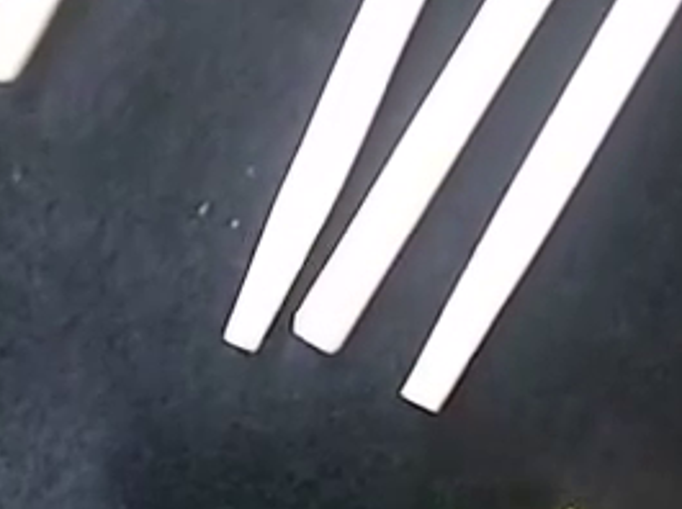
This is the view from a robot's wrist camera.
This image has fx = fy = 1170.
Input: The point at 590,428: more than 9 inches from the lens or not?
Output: No
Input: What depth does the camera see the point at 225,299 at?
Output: Approximately 5.2 inches
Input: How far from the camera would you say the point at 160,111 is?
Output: Approximately 5.1 inches
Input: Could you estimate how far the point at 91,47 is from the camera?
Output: Approximately 5.1 inches
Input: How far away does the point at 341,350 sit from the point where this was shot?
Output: Approximately 5.2 inches
